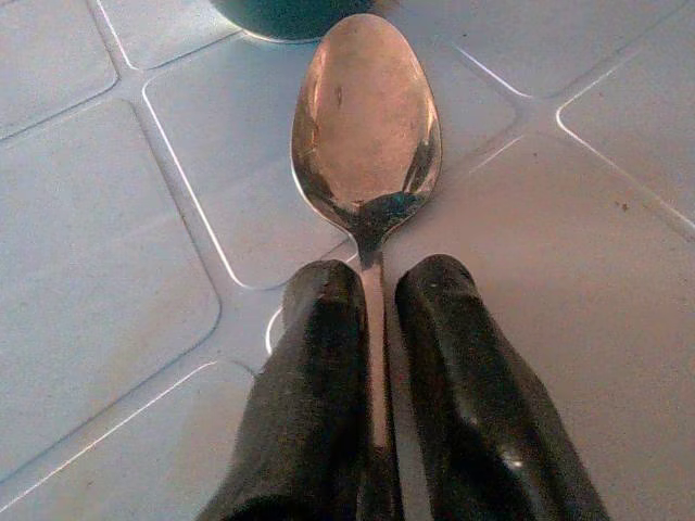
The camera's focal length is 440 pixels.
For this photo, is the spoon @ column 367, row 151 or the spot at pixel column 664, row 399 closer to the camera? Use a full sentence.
Comparing how far the spoon @ column 367, row 151 and the spot at pixel column 664, row 399 are from the camera, the nearer is the spot at pixel column 664, row 399.
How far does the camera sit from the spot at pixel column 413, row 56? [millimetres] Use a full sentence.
Relative to the camera, the spot at pixel column 413, row 56 sits at a depth of 133 mm.
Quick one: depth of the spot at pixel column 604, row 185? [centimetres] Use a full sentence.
In camera coordinates, the spot at pixel column 604, row 185 has a depth of 12.3 cm.
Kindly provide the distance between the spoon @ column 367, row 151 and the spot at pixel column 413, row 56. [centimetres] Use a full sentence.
Between the spoon @ column 367, row 151 and the spot at pixel column 413, row 56, the distance is 3.5 cm.
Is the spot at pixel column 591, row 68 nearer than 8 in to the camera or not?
Yes
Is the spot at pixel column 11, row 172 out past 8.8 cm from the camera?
Yes
